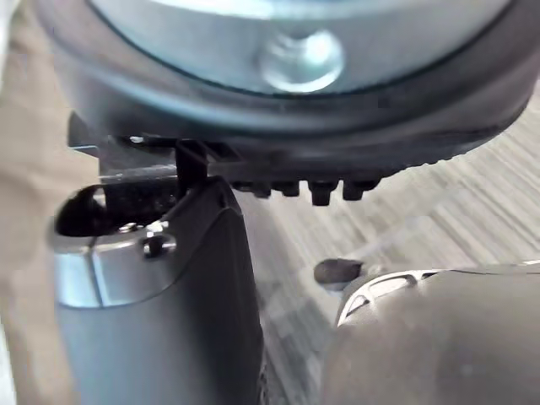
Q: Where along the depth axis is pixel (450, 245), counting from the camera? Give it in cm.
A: The depth is 52.9 cm.
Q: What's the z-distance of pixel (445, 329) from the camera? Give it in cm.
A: Pixel (445, 329) sits about 10.4 cm away.
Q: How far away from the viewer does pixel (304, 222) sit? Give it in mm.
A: Roughly 616 mm.
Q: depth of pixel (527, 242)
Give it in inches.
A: Pixel (527, 242) sits about 19.5 in away.
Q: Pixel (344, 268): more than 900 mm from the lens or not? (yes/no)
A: No.
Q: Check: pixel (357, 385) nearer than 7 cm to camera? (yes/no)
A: No.
